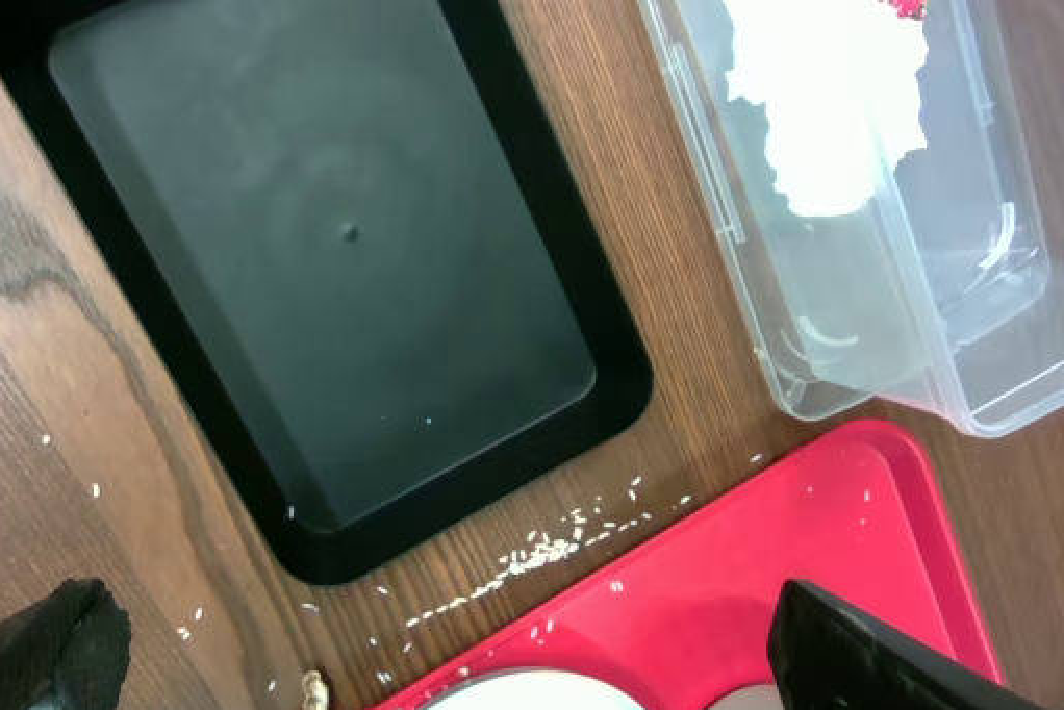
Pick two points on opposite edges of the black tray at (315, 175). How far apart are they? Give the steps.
Actual size ≈ 20.7 cm
Opposite edges: (135, 307), (532, 88)
Size in pixels = √((532 - 135)² + (307 - 88)²) = 453 px
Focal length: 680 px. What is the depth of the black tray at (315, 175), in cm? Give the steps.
Depth = focal length × actual size / size in pixels = 680 × 20.7 / 453 = 31.1 cm
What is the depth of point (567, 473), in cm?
35.2
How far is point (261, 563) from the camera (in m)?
0.324
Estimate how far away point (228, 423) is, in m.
0.309
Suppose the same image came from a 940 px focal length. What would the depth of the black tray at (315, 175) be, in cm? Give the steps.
Depth = focal length × actual size / size in pixels = 940 × 20.7 / 453 = 43.0 cm
